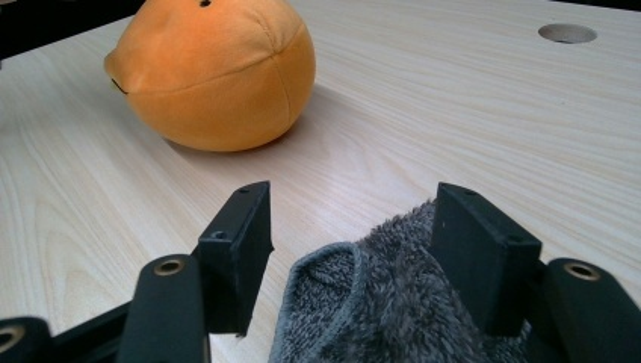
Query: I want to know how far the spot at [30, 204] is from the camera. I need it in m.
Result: 0.231
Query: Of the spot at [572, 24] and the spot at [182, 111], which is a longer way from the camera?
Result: spot at [572, 24]
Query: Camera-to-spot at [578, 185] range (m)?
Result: 0.191
